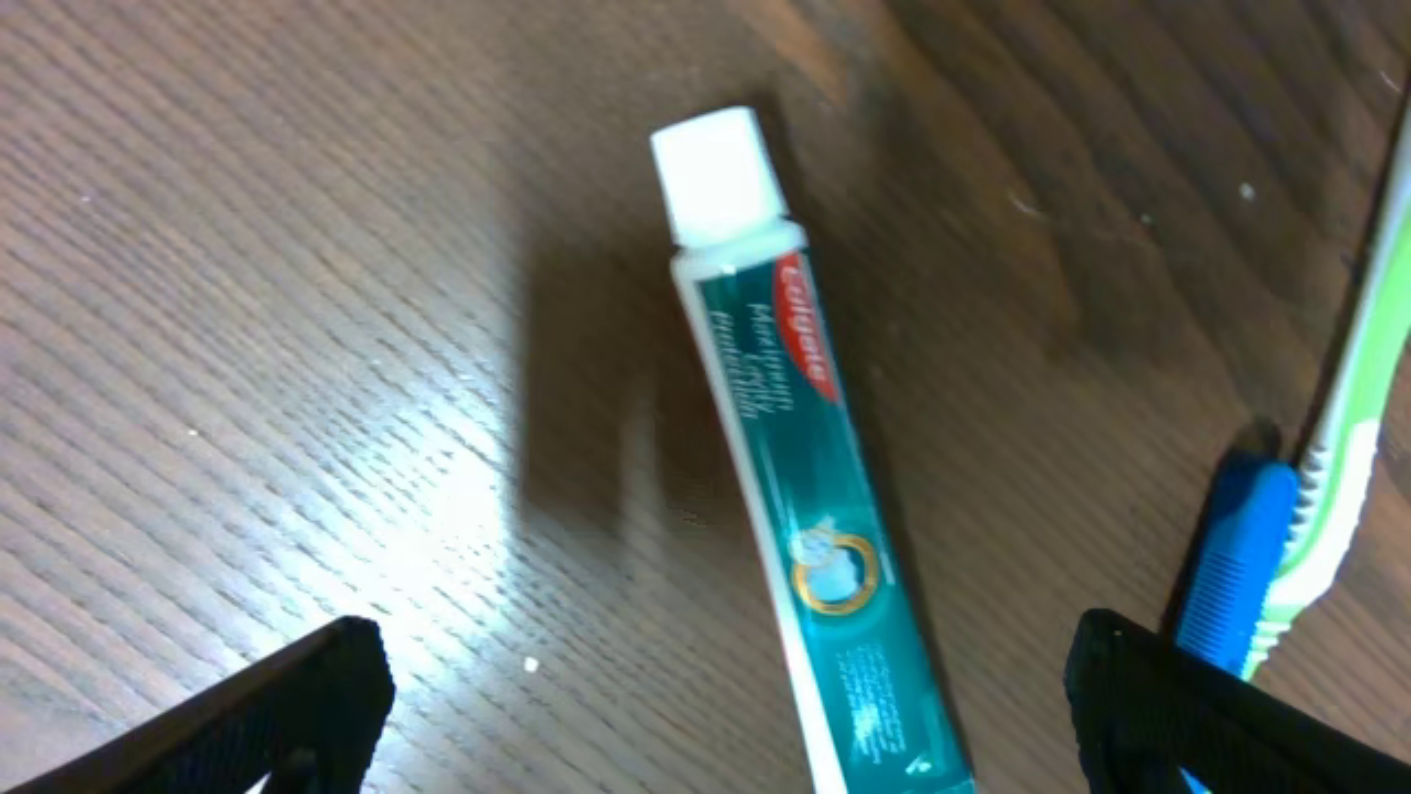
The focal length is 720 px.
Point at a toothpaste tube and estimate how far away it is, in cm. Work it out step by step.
Pixel: (878, 731)
Opposite edges: (742, 482), (858, 446)
Size in the image = sqrt((858 - 742)^2 + (482 - 446)^2) = 121 px
True size: about 2.0 cm
Distance = focal length * true size / size in the image = 720 * 2.0 / 121 = 11.9 cm
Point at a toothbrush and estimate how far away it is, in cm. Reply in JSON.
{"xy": [1334, 466], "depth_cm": 13.3}
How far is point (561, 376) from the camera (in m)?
0.132
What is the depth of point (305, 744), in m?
0.079
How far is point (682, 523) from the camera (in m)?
0.138
